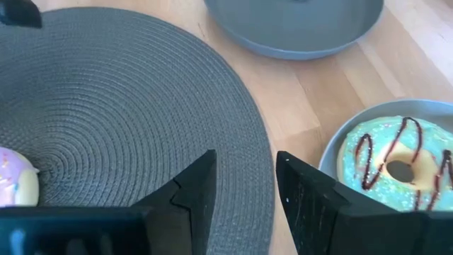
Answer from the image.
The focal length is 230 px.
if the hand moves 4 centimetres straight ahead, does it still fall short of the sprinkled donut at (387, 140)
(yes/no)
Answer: yes
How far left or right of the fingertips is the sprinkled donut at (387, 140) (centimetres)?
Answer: 10.2 centimetres right
